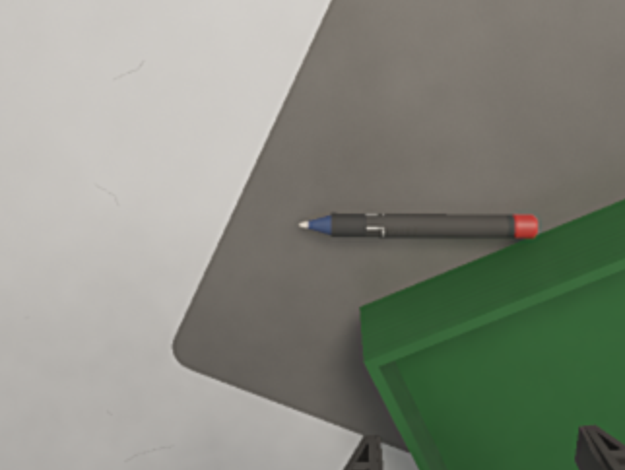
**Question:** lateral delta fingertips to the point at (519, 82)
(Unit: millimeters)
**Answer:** Should be 39 mm to the right.

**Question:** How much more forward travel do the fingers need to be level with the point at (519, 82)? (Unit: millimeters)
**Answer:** 116 mm forward.

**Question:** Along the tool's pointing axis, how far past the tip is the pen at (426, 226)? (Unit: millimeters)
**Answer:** 103 mm in the pointing direction.

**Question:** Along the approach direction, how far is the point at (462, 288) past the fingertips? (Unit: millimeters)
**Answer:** Estimated 94 mm.

